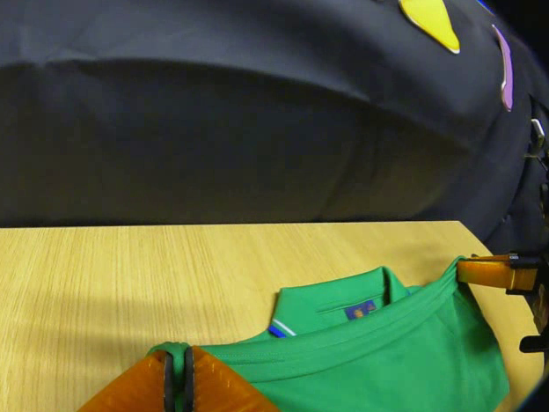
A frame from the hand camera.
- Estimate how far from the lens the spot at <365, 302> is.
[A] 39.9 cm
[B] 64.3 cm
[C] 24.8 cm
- [C]
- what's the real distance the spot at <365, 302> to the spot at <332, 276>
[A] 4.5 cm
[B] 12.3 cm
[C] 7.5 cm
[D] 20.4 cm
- [A]
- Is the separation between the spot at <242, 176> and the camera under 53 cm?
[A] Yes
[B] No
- [A]
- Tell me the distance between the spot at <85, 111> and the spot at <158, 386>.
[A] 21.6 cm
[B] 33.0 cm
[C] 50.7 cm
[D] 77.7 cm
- [A]
